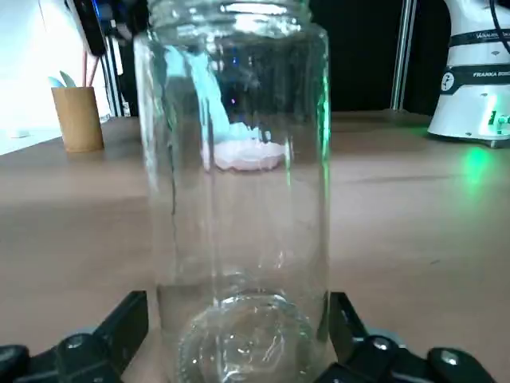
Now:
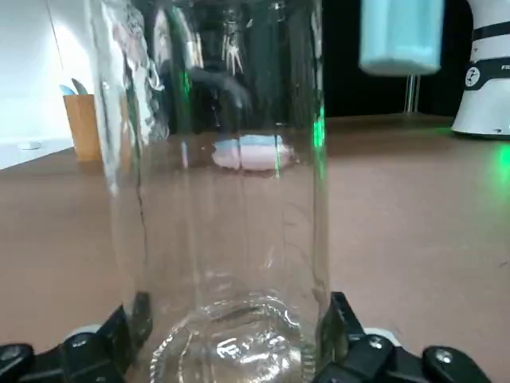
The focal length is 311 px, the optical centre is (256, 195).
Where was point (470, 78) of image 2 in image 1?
[445, 83]
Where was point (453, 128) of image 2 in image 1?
[429, 130]
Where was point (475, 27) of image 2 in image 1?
[452, 34]
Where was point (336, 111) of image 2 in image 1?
hidden
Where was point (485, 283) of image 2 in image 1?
[416, 278]
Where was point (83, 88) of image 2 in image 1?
[71, 80]
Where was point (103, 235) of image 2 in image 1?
[88, 228]
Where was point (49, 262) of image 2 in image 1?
[39, 253]
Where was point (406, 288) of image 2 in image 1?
[349, 281]
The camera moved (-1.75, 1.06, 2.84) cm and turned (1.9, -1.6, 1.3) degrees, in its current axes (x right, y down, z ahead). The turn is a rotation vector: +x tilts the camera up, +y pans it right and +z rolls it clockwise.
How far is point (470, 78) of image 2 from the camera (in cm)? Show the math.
In image 1: (445, 83)
Lens distortion: small
With the camera's turn undone = (445, 83) rotated by (-1.9, 1.6, -1.3) degrees = (452, 88)
Parallax in x = 452 - 470 = -18 px
Pixels from centre = 452 - 256 = 196 px
Depth = (focal length * move right - pixels from centre * move ahead) / parallax = (311 * (-1.75) - 196 * 2.84) / (-18) = (-544.25 - 556.64) / (-18) = -1100.89 / (-18) = 61.2 cm
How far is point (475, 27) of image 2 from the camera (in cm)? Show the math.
In image 1: (452, 34)
Lens distortion: small
With the camera's turn undone = (452, 34) rotated by (-1.9, 1.6, -1.3) degrees = (457, 40)
Parallax in x = 457 - 475 = -18 px
Pixels from centre = 457 - 256 = 201 px
Depth = (focal length * move right - pixels from centre * move ahead) / parallax = (311 * (-1.75) - 201 * 2.84) / (-18) = (-544.25 - 570.84) / (-18) = -1115.09 / (-18) = 61.9 cm
